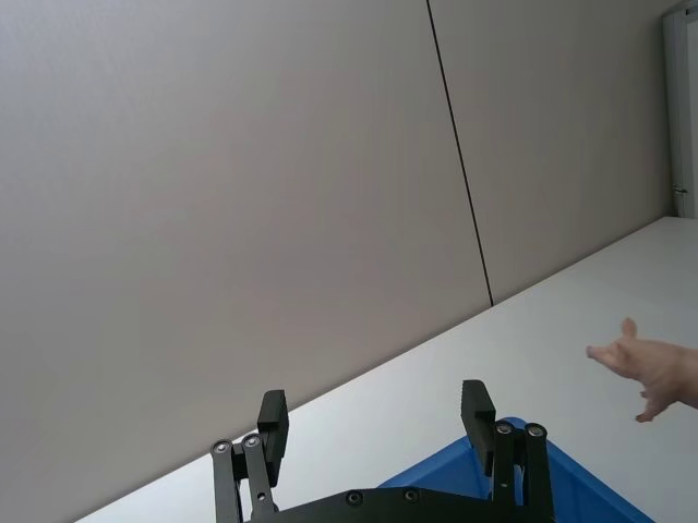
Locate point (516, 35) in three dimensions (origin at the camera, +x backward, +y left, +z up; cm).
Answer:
(-62.6, -24.3, 32.3)

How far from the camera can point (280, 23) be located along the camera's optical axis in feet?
1.636

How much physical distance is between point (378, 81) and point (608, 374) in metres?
0.446

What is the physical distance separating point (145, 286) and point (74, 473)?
0.761 ft

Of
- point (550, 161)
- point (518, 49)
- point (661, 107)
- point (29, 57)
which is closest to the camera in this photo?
point (29, 57)

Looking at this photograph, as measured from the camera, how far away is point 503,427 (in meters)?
0.152

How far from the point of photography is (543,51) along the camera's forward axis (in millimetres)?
649

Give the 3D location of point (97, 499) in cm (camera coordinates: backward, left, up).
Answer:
(-50.2, 29.9, -28.9)

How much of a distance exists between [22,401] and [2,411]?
1.9cm

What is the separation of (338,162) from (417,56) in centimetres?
18.2

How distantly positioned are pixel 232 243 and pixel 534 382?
0.393 m

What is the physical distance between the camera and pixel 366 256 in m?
0.592

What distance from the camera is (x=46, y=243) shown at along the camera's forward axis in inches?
17.38

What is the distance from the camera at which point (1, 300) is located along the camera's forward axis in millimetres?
434

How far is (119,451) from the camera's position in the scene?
505 mm

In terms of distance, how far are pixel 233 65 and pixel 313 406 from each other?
17.05 inches

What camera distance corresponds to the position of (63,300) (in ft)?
1.497

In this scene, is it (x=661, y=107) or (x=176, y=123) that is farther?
(x=661, y=107)

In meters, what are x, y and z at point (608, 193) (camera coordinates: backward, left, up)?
(-0.759, -0.457, 0.110)

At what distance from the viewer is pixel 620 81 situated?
72.1 cm

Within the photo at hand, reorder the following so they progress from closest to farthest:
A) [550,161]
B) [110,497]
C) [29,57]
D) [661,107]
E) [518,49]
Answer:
[29,57]
[110,497]
[518,49]
[550,161]
[661,107]

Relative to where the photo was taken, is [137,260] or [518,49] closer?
[137,260]

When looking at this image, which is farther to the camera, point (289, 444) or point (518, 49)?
point (518, 49)
